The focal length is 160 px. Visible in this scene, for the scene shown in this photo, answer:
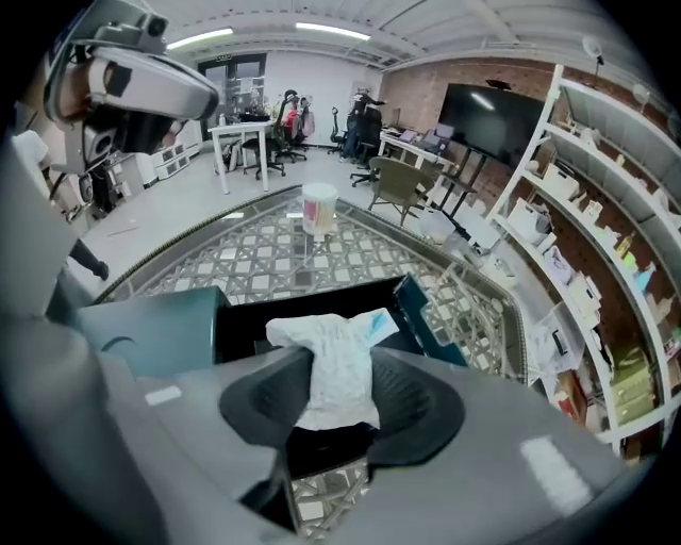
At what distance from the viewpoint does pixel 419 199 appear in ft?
3.94

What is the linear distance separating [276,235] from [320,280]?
0.12 meters

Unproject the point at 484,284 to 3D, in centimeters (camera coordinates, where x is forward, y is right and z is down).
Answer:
(27.1, 29.5, 3.4)

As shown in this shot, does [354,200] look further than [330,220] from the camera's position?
Yes

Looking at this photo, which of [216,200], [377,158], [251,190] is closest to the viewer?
[377,158]

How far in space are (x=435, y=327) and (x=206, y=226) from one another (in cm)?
42.1

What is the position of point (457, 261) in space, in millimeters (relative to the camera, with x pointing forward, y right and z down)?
(300, 242, -15)

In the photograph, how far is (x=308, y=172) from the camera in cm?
233.7

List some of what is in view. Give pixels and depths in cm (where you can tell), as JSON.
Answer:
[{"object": "open box", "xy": [320, 312]}, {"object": "white cup", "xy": [317, 210], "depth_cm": 23.2}]

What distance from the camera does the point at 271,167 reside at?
2142 millimetres

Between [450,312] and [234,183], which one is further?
[234,183]

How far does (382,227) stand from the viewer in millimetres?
337

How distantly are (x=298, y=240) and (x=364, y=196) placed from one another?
1.98 metres

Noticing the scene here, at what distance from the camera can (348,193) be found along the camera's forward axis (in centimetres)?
199.2

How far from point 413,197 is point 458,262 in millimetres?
1006

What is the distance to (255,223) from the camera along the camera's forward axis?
0.28 metres

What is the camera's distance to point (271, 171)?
2211 mm

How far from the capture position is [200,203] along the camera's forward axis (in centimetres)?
145.4
